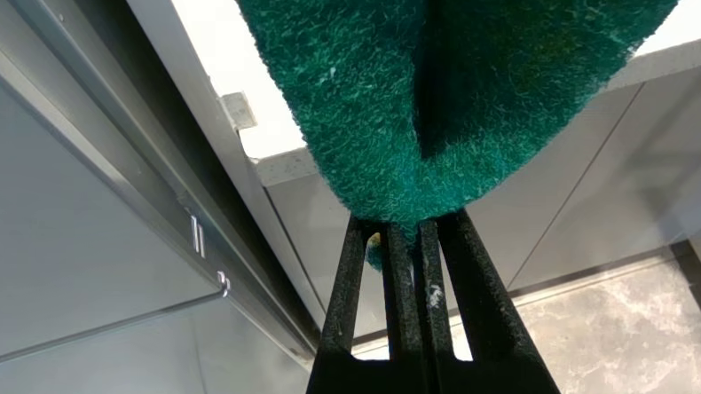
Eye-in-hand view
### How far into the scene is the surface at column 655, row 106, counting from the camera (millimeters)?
545 millimeters.

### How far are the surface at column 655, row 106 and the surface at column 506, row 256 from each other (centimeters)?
33.4 centimeters.

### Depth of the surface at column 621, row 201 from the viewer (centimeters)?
74.8 centimeters.

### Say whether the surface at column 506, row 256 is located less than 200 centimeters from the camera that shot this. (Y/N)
Y.

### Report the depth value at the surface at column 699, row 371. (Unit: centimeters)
102.8 centimeters.

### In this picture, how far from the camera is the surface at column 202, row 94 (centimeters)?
34.5 centimeters.

